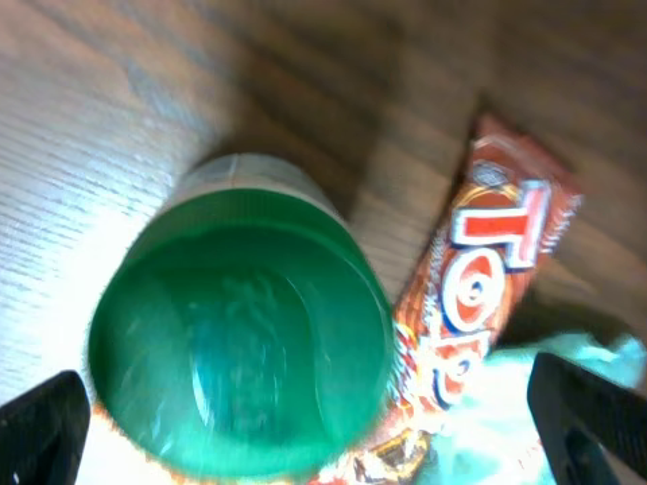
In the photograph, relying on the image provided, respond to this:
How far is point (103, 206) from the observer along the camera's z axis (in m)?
0.156

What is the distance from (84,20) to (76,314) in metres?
0.107

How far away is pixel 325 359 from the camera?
3.61 inches

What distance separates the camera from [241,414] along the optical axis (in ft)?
0.305

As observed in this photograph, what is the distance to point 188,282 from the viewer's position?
8.2cm

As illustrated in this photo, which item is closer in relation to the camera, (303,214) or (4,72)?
(303,214)

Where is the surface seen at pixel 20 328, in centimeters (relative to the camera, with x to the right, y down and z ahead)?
(-12.0, 3.4, 16.5)

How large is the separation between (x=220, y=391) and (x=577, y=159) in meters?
0.164

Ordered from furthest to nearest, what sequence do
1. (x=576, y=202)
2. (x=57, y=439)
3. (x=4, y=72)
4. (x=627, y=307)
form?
(x=627, y=307) > (x=576, y=202) > (x=4, y=72) > (x=57, y=439)

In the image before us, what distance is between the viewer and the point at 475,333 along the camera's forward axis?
0.169 meters

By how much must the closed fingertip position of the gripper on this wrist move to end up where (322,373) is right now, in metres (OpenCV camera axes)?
(0.006, -0.007, -0.002)

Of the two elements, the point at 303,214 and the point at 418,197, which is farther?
the point at 418,197

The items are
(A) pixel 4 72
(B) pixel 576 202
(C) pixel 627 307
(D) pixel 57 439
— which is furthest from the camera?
(C) pixel 627 307

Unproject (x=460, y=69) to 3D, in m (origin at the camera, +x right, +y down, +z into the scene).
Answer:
(0.049, -0.062, 0.160)

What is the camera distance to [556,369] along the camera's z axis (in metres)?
0.089

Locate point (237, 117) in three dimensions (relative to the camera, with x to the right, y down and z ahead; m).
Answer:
(-0.030, -0.044, 0.153)

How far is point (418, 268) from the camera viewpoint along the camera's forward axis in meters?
0.178

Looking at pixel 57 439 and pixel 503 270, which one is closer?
pixel 57 439

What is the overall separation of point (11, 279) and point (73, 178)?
0.048 metres

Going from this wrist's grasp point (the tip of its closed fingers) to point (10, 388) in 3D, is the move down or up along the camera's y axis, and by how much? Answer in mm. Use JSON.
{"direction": "down", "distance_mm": 27}

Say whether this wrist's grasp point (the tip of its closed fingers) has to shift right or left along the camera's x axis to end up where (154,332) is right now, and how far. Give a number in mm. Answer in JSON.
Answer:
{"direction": "left", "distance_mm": 27}

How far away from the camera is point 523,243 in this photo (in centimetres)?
16.2

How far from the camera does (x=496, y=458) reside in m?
0.179

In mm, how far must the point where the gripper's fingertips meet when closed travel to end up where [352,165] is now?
96

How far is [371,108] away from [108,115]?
0.093 meters

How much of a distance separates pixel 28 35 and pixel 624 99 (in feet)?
0.704

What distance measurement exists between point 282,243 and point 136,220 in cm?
9.8
